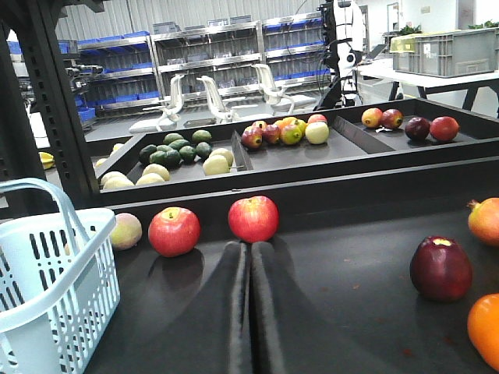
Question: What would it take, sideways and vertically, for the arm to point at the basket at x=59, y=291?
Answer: Left by 0.196 m, down by 0.190 m

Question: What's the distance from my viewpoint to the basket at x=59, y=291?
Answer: About 0.410 m

